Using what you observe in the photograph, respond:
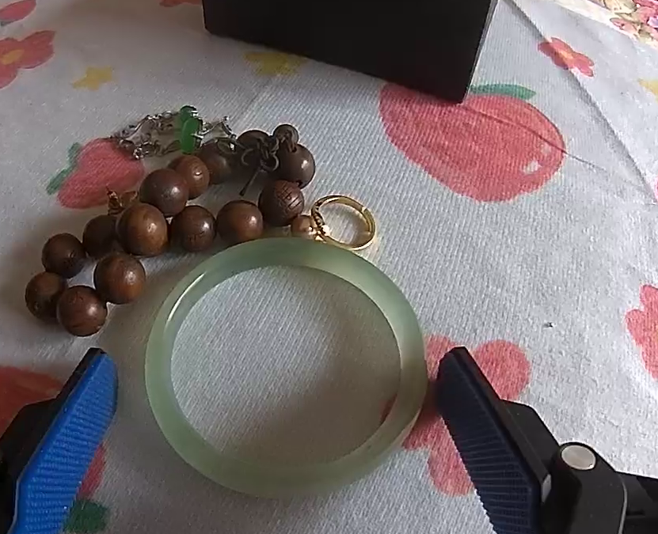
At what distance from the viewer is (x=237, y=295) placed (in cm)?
13.4

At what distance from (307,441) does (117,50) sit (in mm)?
195

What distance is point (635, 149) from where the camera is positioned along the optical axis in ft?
0.621

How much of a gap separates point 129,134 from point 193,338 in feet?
0.293

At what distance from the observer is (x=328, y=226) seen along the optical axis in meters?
0.150

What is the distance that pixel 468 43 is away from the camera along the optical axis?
166 mm

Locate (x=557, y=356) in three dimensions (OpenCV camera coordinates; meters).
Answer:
(0.068, 0.027, 0.131)

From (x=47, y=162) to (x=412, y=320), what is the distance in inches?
5.50

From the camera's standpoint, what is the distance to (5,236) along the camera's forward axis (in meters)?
0.137

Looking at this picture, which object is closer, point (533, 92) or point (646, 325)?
point (646, 325)

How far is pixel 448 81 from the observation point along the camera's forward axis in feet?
0.599

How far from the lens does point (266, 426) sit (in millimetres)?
115

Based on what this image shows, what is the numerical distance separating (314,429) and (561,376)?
7.2cm

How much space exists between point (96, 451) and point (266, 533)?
1.81 inches

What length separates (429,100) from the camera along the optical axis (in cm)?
19.1

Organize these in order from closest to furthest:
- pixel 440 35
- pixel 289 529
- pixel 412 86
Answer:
pixel 289 529, pixel 440 35, pixel 412 86

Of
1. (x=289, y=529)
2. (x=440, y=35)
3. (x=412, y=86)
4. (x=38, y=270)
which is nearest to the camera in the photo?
(x=289, y=529)

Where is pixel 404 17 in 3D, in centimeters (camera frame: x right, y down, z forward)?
(3.1, -9.4, 16.8)

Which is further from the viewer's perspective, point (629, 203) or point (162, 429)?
point (629, 203)

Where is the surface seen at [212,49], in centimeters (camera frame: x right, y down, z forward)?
(-5.2, -9.9, 20.3)

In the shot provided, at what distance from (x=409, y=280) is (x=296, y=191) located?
0.042 m

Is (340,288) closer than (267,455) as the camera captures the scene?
No

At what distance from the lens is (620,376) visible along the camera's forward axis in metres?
0.128
